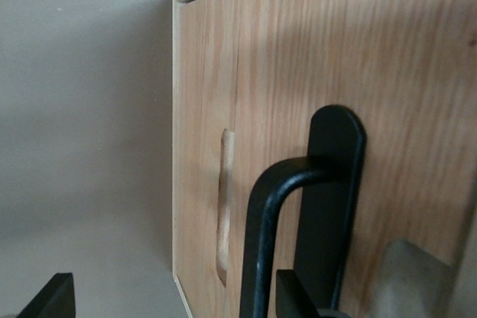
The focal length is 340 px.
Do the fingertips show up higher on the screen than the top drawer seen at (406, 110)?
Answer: No
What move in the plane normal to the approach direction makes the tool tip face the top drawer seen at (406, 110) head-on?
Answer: Right by 73 millimeters, then up by 74 millimeters
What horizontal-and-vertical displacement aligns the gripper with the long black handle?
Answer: Right by 34 millimeters, then up by 27 millimeters
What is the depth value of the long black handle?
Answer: Approximately 127 millimeters
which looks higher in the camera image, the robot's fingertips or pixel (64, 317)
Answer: The robot's fingertips
